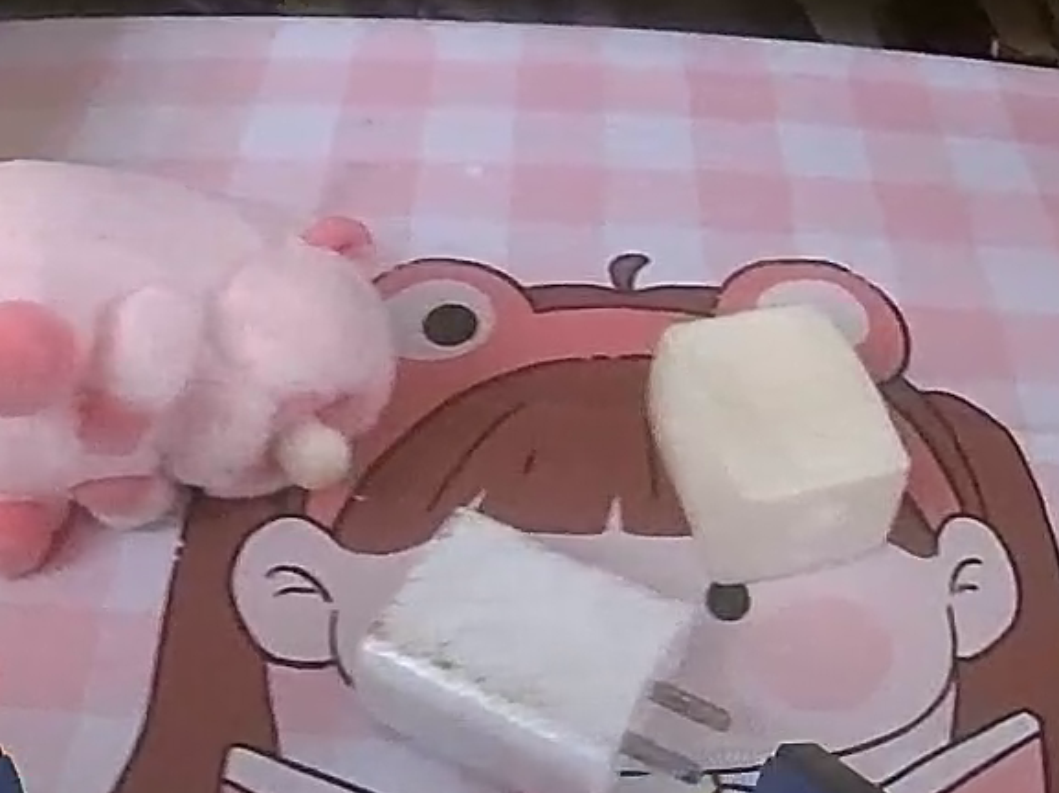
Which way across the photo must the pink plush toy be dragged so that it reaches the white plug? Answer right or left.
right
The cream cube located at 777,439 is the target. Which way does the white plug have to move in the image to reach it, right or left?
right
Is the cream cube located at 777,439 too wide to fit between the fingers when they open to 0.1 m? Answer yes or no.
no
